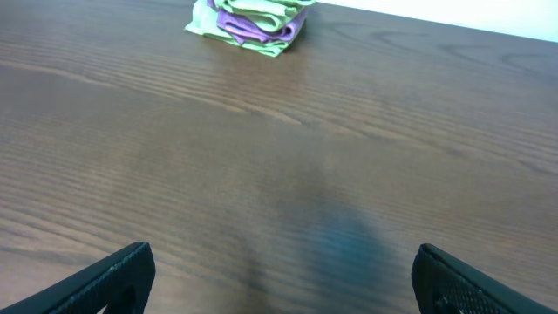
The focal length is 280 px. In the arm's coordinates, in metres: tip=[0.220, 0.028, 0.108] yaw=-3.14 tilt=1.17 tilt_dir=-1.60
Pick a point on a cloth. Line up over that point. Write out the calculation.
Cloth: at (202, 26)
Going straight down, the gripper lands: below the picture
Offset right in the picture ~ -0.109 m
Offset up in the picture ~ 0.381 m
Picture right, in the arm's axes = (cos(yaw), sin(yaw)) = (cos(-3.14), sin(-3.14)) = (-1.000, -0.002)
Picture up, in the arm's axes = (-sin(yaw), cos(yaw)) = (0.002, -1.000)
Move = offset right * picture right + offset up * picture up = -0.109 * (-1.000, -0.002) + 0.381 * (0.002, -1.000) = (0.110, -0.381) m
Target = tip + move = (0.220, 0.028) + (0.110, -0.381) = (0.330, -0.353) m
Length of the move = sqrt(0.110**2 + (-0.381)**2) = 0.397 m
Lined up already (within 0.02 m)? 0.397 >= 0.02, so no
